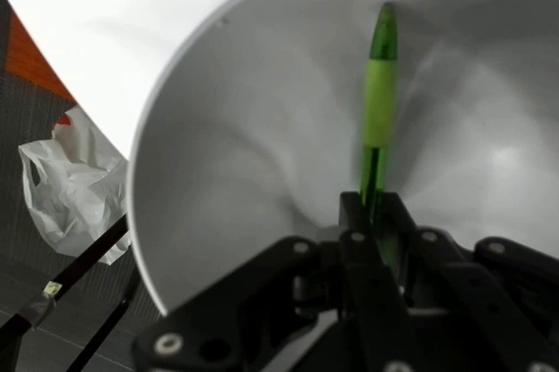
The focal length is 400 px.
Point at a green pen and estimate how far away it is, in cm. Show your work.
Location: (380, 102)
Endpoints: (362, 112), (393, 115)
Apparent size = sqrt((393 - 362)**2 + (115 - 112)**2) = 31 px
Physical size ~ 1.1 cm
Depth = focal length * physical size / apparent size = 400 * 1.1 / 31 = 14.2 cm
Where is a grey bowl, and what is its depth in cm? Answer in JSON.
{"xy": [203, 156], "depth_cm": 14.3}
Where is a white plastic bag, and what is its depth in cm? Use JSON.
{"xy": [77, 195], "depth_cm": 80.9}
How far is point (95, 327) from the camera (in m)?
1.31
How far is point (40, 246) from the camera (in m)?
1.24
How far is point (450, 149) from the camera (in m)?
0.18
